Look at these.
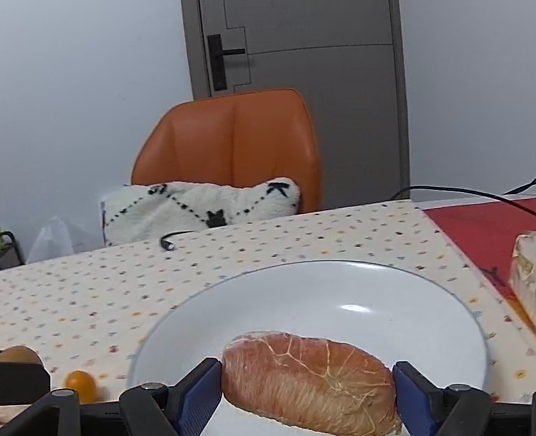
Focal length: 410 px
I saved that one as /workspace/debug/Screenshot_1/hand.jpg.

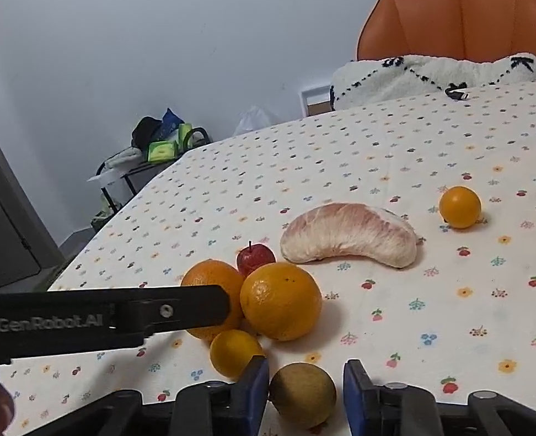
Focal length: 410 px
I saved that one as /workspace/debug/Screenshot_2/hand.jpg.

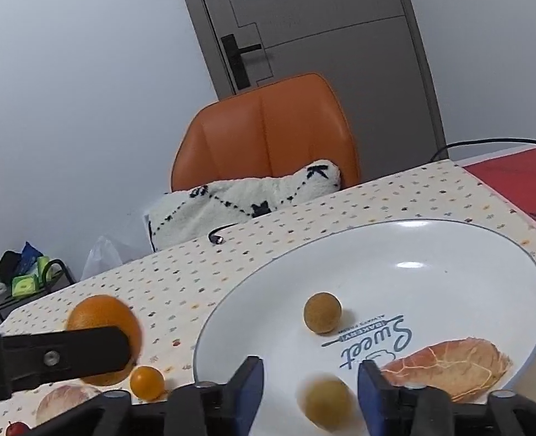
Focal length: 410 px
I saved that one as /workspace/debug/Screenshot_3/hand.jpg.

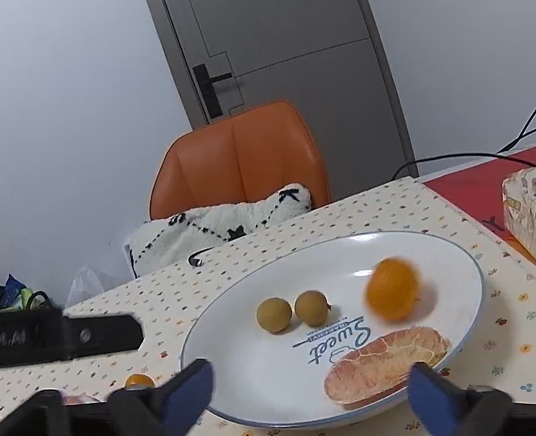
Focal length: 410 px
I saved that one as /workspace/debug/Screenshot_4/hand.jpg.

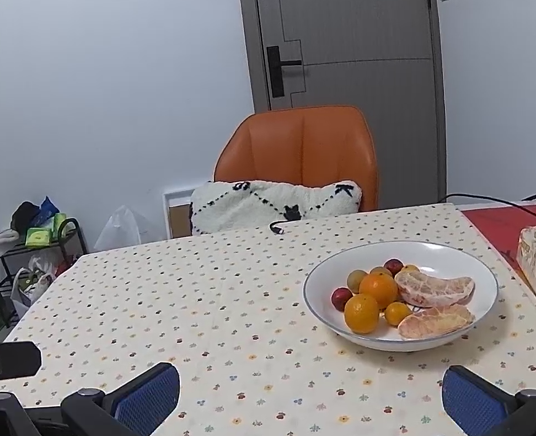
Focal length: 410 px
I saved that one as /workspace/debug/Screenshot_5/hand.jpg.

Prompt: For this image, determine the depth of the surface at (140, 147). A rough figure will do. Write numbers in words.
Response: seventy-six inches

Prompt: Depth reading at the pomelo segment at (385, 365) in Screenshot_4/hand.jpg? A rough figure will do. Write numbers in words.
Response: eight inches

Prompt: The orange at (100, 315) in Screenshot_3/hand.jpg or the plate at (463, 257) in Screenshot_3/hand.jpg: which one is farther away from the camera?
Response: the plate

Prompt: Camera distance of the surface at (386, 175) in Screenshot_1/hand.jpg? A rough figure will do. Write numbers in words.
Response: seventy-two inches

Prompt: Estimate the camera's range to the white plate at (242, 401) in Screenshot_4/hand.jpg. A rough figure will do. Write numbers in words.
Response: ten inches

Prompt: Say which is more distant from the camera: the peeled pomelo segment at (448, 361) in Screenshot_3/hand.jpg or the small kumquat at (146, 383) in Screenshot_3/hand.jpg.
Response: the small kumquat

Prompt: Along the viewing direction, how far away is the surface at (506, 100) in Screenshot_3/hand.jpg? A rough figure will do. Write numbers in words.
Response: forty-three inches

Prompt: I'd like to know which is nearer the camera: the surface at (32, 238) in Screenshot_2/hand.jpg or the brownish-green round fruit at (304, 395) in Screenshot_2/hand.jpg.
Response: the brownish-green round fruit at (304, 395) in Screenshot_2/hand.jpg

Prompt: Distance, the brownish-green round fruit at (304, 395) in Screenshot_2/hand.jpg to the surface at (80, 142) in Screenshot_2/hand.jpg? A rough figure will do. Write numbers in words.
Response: ninety-nine inches

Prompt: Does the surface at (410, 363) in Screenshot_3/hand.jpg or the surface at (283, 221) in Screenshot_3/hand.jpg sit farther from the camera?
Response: the surface at (283, 221) in Screenshot_3/hand.jpg

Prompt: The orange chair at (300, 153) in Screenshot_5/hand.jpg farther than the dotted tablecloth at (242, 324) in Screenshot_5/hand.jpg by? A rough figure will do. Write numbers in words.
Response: twenty-eight inches

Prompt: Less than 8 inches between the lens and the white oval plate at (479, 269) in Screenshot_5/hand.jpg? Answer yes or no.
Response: no

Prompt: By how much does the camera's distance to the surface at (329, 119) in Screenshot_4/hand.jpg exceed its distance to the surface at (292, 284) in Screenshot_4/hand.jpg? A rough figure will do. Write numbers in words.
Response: fifty-six inches

